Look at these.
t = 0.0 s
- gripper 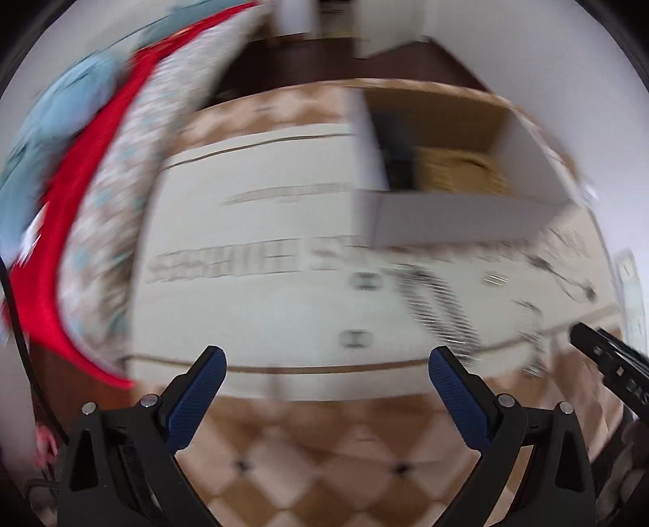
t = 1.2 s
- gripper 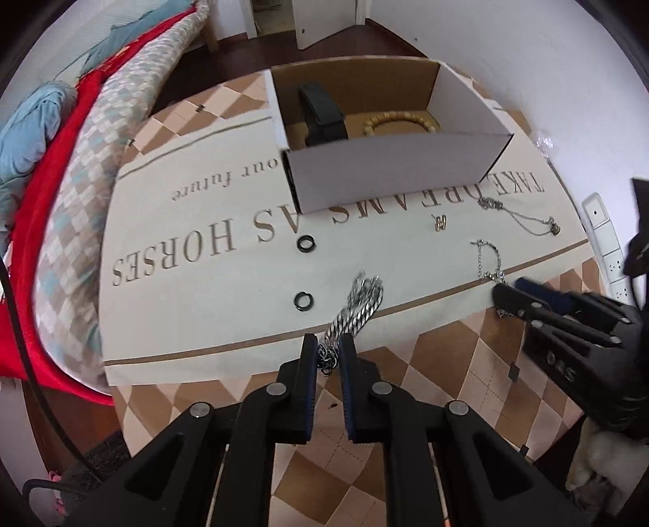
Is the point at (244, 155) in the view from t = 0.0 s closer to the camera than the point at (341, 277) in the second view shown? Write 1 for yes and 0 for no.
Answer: 0
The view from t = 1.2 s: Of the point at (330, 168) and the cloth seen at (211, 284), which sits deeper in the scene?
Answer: The cloth seen at (211, 284).
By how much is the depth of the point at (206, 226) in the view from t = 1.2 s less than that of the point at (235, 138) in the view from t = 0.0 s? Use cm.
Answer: 5.7 cm.
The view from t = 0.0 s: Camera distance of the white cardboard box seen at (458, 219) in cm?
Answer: 14.8 cm.
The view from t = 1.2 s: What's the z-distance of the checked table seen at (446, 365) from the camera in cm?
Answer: 15.6 cm.
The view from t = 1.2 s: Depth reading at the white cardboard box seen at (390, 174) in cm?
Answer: 16.6 cm.
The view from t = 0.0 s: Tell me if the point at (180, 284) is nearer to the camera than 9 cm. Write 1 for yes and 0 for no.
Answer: 0
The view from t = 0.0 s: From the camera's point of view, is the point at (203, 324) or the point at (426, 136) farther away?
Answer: The point at (426, 136).
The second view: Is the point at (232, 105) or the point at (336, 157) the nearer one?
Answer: The point at (336, 157).
